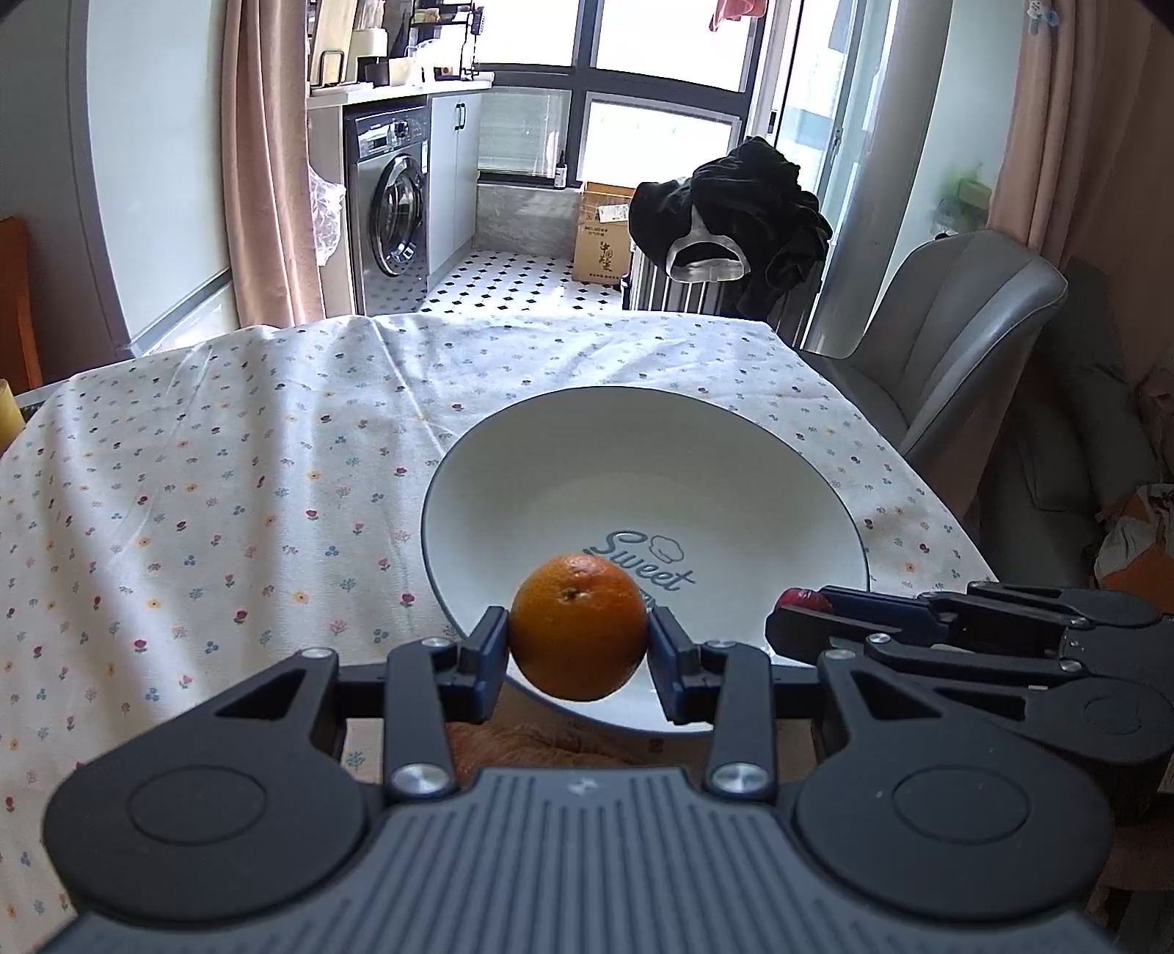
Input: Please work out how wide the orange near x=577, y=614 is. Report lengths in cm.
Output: 3.5 cm
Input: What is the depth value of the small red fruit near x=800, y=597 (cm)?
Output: 19.0 cm
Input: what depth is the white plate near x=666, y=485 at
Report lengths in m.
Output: 0.301 m
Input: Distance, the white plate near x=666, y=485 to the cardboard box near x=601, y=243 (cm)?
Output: 221.7 cm
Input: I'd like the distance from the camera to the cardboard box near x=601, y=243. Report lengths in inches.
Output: 88.0 in
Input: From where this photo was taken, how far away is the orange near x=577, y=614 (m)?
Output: 0.129 m
